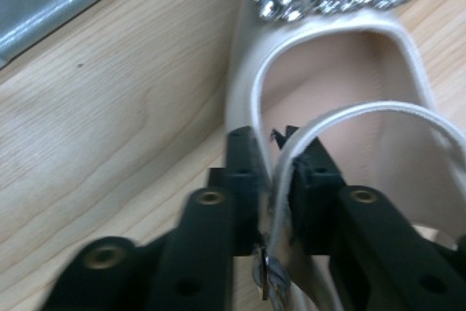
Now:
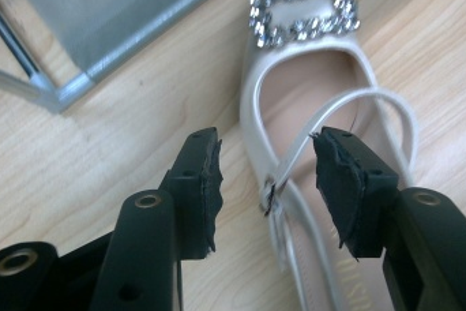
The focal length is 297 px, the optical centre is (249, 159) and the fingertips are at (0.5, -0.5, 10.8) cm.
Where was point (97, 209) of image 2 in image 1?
[14, 248]
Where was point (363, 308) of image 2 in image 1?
out of view
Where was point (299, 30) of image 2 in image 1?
out of view
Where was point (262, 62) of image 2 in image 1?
[266, 42]
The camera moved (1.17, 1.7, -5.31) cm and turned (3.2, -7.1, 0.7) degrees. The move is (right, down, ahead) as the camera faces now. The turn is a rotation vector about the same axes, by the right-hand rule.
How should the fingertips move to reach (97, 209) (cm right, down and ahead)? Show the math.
In image 1: (14, 248)
Lens distortion: small
With the camera's turn undone = (14, 248) rotated by (-3.2, 7.1, -0.7) degrees = (66, 261)
Parallax in y = 261 - 209 = 52 px
Pixels from centre = 261 - 159 = 102 px
Depth = (focal length × move down - pixels from centre × move ahead) / parallax = (297 × 1.7 - 102 × (-5.31)) / 52 = (504.9 - (-541.62)) / 52 = 1046.52 / 52 = 20.1 cm
Right of the camera = (x - centre x) × depth / focal length = (97 - 249) × 20.1 / 297 = -10.3 cm
Down from the camera = (y - centre y) × depth / focal length = (209 - 159) × 20.1 / 297 = 3.4 cm
Offset = (right, down, depth) - fingertips = (-10.3, 3.4, 20.1) - (0.5, -0.5, 10.8) = (-10.8, 3.9, 9.3) cm
Is that point where the fingertips would close? no
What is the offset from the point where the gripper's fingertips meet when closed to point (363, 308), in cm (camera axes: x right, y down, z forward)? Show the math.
In image 1: out of view, so can't triangulate
Depth ≈ 18.8 cm
Right of the camera = (x - centre x) × depth / focal length = (363 - 249) × 18.8 / 297 = 7.2 cm
Down from the camera = (y - centre y) × depth / focal length = (308 - 159) × 18.8 / 297 = 9.4 cm
Offset = (right, down, depth) - fingertips = (7.2, 9.4, 18.8) - (0.5, -0.5, 10.8) = (6.7, 9.9, 8.0) cm
Is that point where the fingertips would close? no
